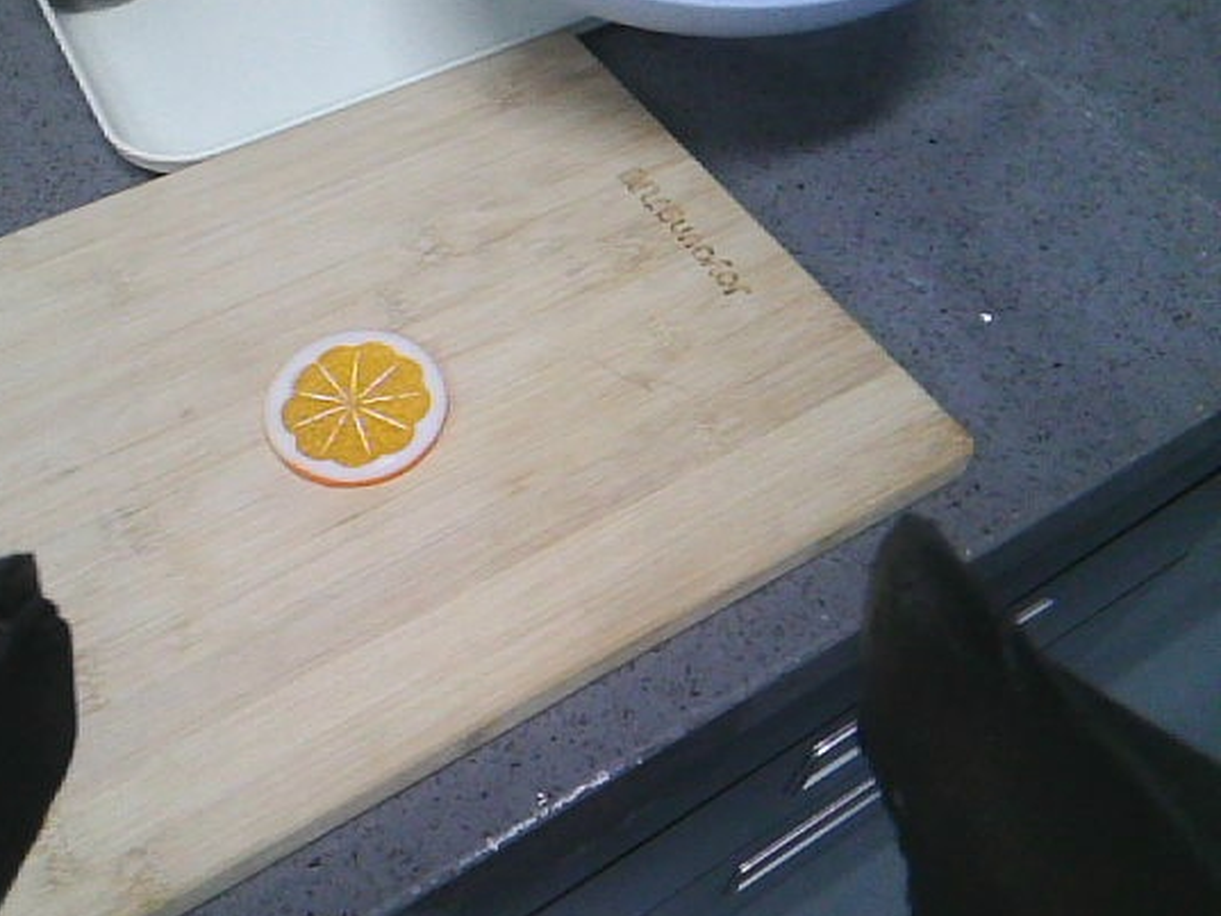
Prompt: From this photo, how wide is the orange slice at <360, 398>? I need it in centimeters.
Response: The width of the orange slice at <360, 398> is 5.7 cm.

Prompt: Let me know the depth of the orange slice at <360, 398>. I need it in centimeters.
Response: The orange slice at <360, 398> has a depth from the camera of 35.1 cm.

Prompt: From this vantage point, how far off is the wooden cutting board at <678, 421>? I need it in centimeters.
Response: The z-distance from the camera to the wooden cutting board at <678, 421> is 34.6 cm.

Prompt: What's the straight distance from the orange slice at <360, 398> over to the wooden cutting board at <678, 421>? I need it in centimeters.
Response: The vector from the orange slice at <360, 398> to the wooden cutting board at <678, 421> has a length of 10.0 cm.

